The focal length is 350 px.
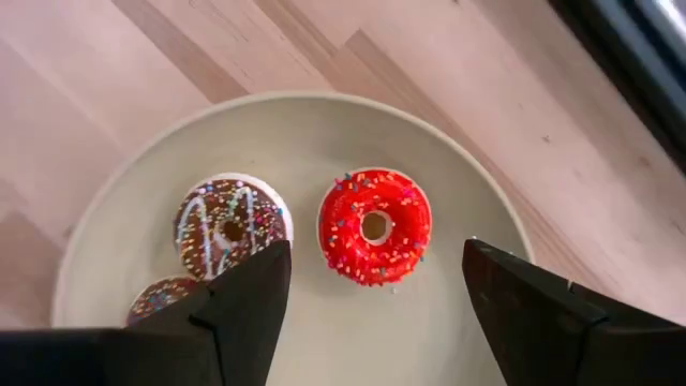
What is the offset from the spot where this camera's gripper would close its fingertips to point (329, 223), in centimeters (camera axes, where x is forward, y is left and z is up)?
(2.6, 1.8, 0.7)

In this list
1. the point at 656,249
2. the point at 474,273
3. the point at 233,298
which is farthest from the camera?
the point at 656,249

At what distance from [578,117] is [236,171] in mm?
148

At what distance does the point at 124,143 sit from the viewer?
0.473 ft

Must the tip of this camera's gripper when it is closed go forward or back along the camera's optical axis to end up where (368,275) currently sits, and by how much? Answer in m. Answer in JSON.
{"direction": "forward", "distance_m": 0.027}

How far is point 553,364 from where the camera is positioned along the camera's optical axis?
67 mm

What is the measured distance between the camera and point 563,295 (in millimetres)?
68

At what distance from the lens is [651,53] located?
14.0 centimetres

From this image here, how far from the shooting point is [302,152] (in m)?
0.14

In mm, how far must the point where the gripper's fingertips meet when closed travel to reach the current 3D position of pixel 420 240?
33

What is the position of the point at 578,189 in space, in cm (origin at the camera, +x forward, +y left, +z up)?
(15.5, -10.3, 0.2)

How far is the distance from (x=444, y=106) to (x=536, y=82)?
41mm

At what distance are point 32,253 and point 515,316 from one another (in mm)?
189

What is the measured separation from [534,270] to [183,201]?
0.12m

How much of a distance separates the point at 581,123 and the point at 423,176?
0.251ft

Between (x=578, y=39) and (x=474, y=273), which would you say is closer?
(x=474, y=273)

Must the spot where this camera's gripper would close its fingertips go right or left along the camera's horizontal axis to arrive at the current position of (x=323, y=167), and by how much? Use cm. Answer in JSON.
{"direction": "left", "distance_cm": 2.1}

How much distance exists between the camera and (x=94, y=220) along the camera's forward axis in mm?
130

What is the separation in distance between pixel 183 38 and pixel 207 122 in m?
0.04

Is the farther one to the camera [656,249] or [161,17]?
[656,249]

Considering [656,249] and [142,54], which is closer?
[142,54]

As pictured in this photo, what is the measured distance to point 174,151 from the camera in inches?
5.18

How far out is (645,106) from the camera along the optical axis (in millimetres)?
151

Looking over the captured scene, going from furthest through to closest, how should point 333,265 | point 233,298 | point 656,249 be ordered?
point 656,249
point 333,265
point 233,298

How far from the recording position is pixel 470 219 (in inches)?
5.46

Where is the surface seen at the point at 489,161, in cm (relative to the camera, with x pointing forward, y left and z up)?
(15.2, -6.1, 1.4)

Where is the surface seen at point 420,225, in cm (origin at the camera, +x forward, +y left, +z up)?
(13.6, -2.8, -1.2)
